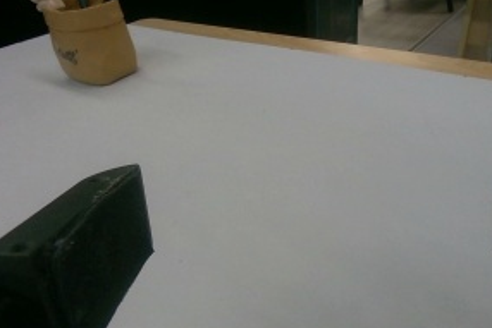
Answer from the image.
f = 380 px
Prompt: how wide would u say the tan sack-shaped pen holder is
Response: 7.5 cm.

Prompt: The tan sack-shaped pen holder — depth?
Response: 36.8 cm.

